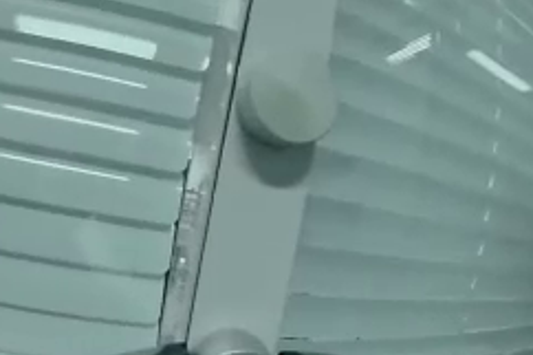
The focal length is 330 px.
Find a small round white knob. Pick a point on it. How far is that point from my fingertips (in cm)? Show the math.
Where the fingertips would meet: at (254, 341), depth ≈ 11.0 cm
Small round white knob: at (287, 106), depth ≈ 10.0 cm
Forward = object depth − fingertip depth = 10.0 − 11.0 = -1.0 cm
Right of the fingertips ≈ 0.9 cm
Down from the fingertips ≈ -7.9 cm
Total distance = √(forward² + right² + down²) = √((-1.0)² + 0.9² + (-7.9)²) = 8.0 cm
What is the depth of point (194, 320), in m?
0.110
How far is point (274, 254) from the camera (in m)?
0.114
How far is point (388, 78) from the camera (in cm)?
15.4
